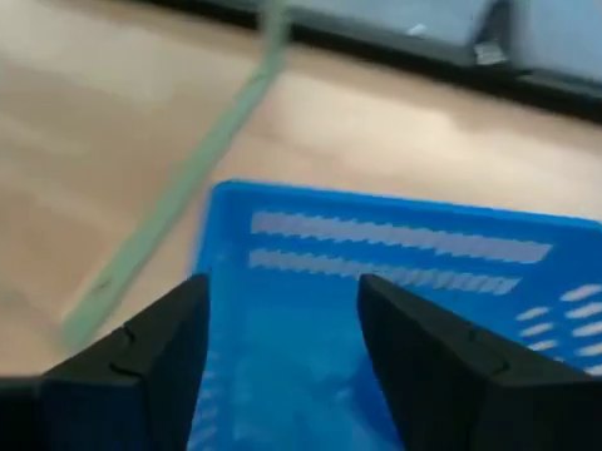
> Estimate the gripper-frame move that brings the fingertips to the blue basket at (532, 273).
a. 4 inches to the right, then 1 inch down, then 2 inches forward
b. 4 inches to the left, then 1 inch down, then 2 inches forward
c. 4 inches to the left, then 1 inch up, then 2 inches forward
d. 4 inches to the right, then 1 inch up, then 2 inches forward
a
